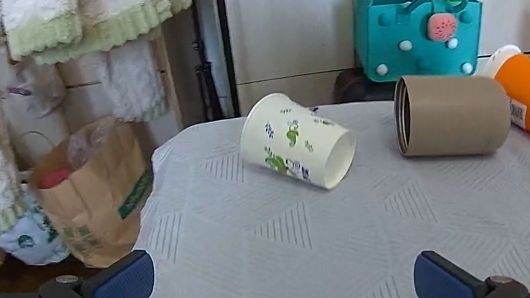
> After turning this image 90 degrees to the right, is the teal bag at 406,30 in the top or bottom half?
Bottom
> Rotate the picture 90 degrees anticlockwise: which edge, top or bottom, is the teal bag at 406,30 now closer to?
Top
